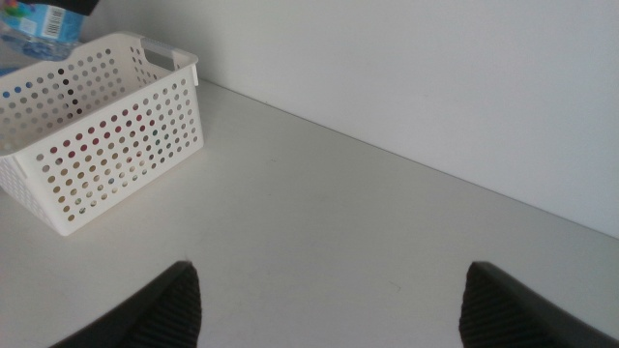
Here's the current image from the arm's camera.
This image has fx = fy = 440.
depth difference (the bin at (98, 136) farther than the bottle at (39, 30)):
12.1 cm
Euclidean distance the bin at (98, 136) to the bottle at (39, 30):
14.9 cm
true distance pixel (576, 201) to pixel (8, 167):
65.1 cm
